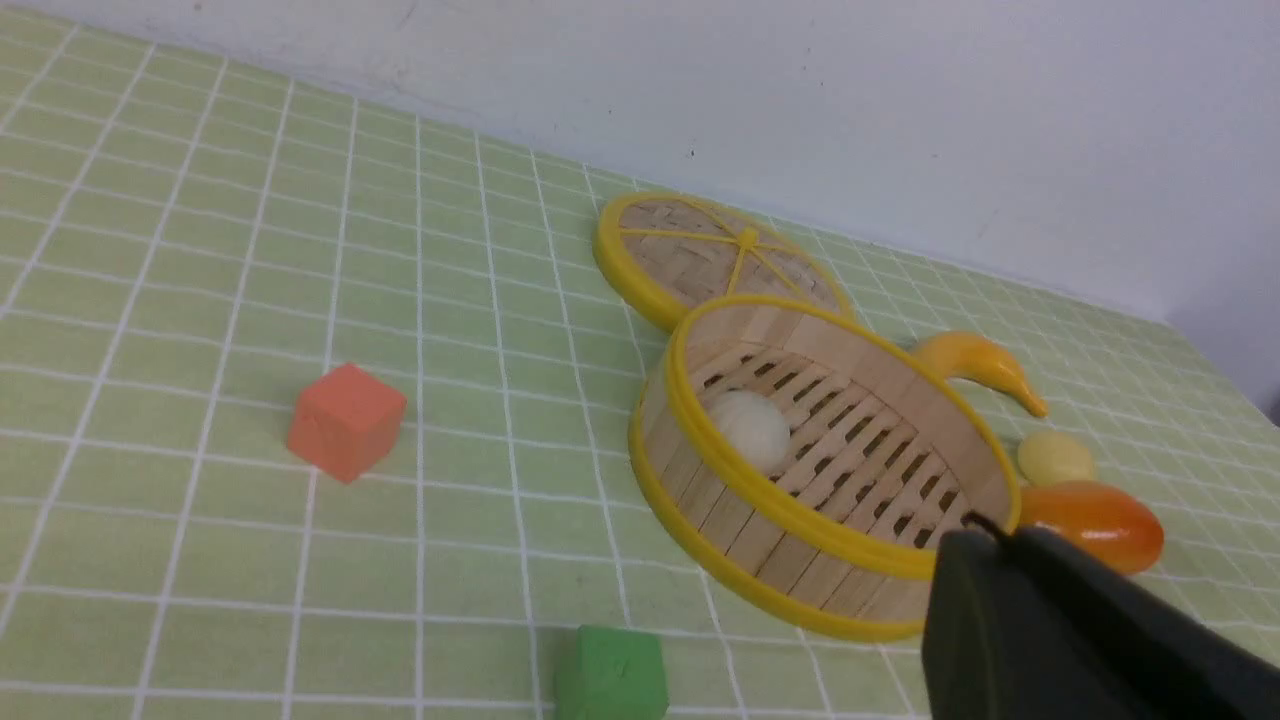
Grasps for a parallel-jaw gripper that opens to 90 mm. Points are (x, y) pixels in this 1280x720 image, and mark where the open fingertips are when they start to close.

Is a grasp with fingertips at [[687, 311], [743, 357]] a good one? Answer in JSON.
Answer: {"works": true}

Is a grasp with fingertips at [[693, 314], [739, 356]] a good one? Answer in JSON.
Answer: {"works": true}

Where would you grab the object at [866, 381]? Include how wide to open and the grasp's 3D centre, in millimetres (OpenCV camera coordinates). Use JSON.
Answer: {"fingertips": [[658, 334], [707, 366]], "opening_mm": 37, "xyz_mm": [23, -13, 561]}

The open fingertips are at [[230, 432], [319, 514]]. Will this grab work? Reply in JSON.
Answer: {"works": false, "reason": "misses"}

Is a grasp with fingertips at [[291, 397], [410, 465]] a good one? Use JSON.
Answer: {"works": true}

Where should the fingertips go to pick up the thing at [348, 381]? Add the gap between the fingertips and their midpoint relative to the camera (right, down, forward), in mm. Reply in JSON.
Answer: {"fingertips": [[293, 406], [392, 469]], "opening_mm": 58, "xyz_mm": [-145, 32, 434]}

